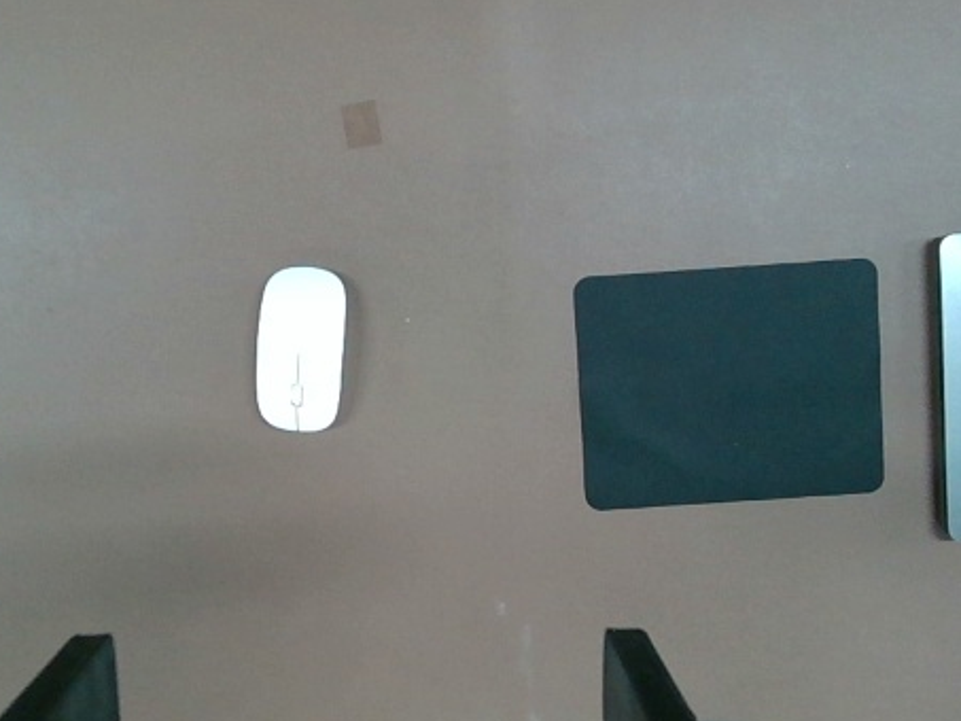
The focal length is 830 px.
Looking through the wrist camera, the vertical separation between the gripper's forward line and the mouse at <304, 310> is 4.4 cm up.
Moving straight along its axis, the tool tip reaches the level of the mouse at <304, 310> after 40.1 cm.
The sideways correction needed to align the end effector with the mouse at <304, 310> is 6.6 cm to the left.
